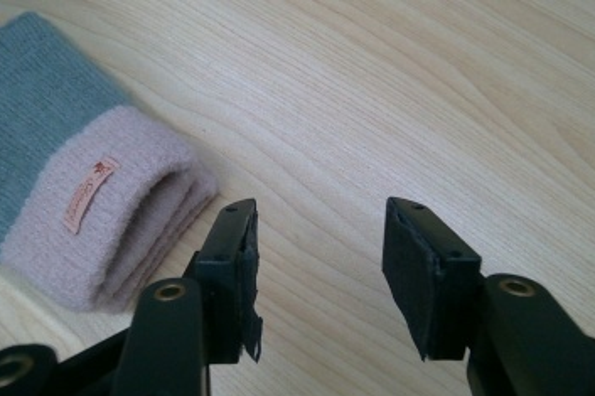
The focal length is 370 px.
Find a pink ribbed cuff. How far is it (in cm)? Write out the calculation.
Position in the image: (90, 265)
Edge pixels: (43, 289), (167, 130)
Size in the image = √((167 - 43)² + (289 - 130)²) = 202 px
Physical size ≈ 7.7 cm
Distance = focal length × physical size / size in the image = 370 × 7.7 / 202 = 14.1 cm
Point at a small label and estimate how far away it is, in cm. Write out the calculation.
Position in the image: (107, 165)
Edge pixels: (67, 226), (110, 157)
Size in the image = √((110 - 67)² + (226 - 157)²) = 81 px
Physical size ≈ 3.1 cm
Distance = focal length × physical size / size in the image = 370 × 3.1 / 81 = 14.2 cm
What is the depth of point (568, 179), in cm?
18.8
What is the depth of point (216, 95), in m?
0.199
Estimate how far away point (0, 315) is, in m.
0.165
